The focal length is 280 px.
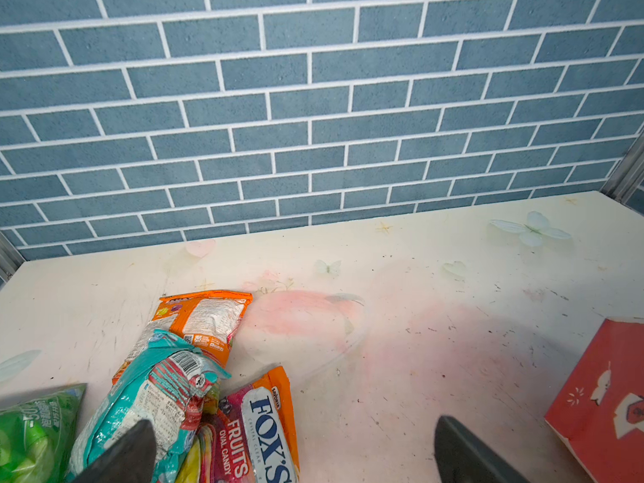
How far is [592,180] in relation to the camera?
66.3cm

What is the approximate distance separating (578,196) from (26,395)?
953mm

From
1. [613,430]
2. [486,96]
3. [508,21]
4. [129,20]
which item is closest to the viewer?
[613,430]

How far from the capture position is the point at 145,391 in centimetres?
21.7

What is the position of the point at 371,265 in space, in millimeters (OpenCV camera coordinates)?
(76, 40, 461)

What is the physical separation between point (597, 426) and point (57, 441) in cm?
43.2

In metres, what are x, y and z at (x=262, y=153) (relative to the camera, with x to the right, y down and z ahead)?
(-0.103, -0.132, 0.474)

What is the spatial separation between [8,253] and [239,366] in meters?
0.500

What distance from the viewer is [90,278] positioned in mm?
426

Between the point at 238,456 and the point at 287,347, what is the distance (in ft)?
0.448

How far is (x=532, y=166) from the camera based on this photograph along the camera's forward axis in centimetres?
60.9

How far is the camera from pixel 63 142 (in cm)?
39.7

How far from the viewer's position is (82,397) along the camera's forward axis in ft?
0.931

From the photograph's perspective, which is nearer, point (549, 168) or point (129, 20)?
point (129, 20)

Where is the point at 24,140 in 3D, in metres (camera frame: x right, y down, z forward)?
(-0.435, -0.139, 0.384)

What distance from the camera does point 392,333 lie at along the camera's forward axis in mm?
365

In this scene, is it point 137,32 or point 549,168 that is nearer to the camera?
point 137,32

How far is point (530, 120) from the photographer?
1.796ft

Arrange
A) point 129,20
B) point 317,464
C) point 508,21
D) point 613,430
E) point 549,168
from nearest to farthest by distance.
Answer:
1. point 613,430
2. point 317,464
3. point 129,20
4. point 508,21
5. point 549,168

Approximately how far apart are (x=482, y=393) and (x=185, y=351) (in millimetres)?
311

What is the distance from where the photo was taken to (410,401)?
30.1 centimetres

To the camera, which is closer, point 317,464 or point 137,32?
point 317,464

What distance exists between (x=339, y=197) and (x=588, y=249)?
40.8 centimetres
